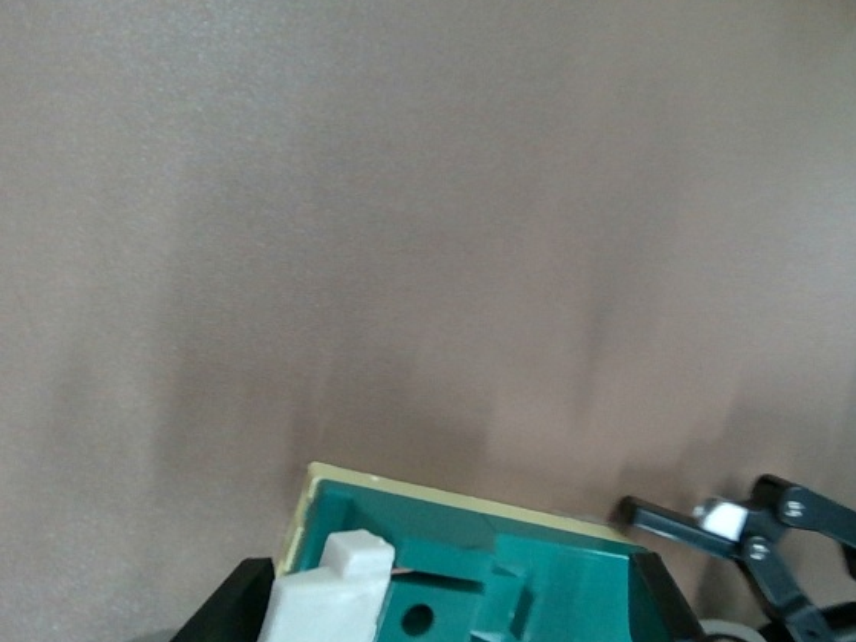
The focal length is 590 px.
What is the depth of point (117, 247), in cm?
15.7
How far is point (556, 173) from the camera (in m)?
0.202
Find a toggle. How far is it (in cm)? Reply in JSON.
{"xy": [325, 635], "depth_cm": 12.8}
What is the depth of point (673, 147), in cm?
21.9
